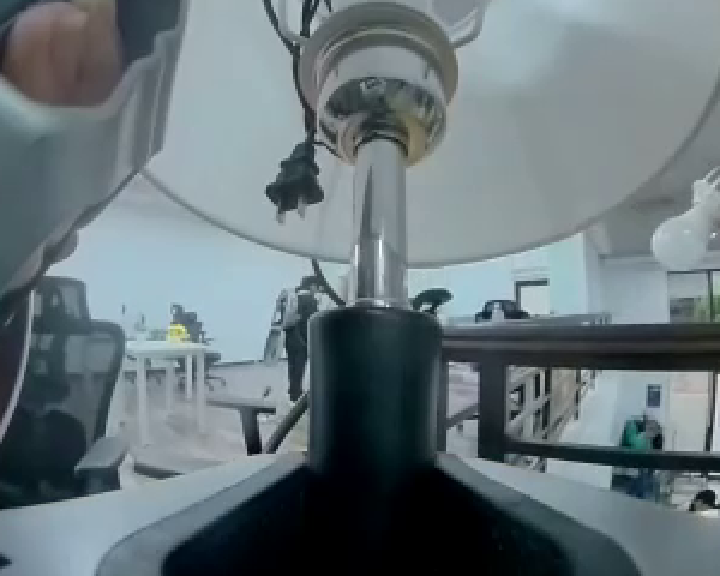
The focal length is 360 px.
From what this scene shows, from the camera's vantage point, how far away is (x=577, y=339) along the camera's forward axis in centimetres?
60.1

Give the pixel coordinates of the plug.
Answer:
(296, 169)

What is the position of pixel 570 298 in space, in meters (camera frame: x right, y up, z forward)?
(3.207, -0.176, 5.070)

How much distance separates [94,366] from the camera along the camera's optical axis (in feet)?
3.157

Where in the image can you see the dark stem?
(373,390)

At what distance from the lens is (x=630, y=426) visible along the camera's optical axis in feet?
17.484

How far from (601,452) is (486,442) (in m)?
0.229

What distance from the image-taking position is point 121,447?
2.371ft

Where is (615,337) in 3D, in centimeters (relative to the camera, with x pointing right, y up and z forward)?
(45.1, -8.9, 55.8)

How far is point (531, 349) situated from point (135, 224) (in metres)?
5.875

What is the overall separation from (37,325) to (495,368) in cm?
130.6

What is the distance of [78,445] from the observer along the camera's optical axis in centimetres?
89.0

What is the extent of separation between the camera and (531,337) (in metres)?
0.659

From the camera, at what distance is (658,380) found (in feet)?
18.254

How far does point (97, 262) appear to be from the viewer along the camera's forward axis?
462.1 cm

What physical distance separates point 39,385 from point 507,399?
1.299 meters
